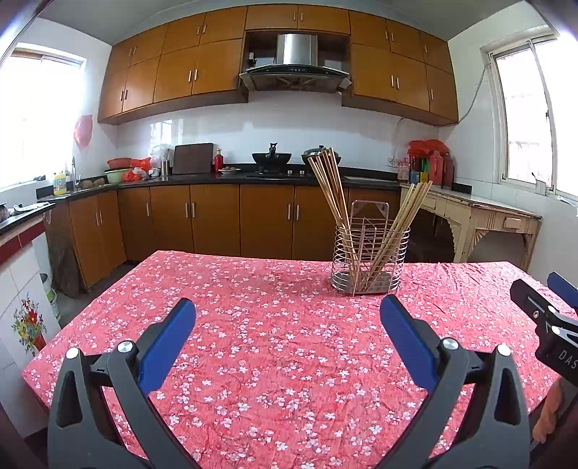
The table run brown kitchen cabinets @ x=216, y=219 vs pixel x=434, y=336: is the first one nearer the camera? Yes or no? No
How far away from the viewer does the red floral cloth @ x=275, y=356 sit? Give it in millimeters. The red floral cloth @ x=275, y=356 sits about 255 mm away.
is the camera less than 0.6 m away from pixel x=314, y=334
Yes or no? Yes
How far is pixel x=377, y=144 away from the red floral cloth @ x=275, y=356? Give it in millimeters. About 2151 mm, straight-line.
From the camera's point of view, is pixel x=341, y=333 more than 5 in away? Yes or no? Yes
